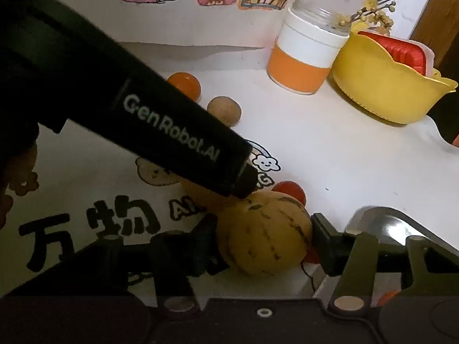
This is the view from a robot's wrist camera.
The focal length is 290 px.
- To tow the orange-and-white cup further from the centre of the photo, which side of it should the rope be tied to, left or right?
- Right
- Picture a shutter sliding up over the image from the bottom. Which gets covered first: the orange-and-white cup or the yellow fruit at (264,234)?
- The yellow fruit
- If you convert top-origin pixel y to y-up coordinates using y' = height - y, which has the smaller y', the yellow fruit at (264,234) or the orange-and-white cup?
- The yellow fruit
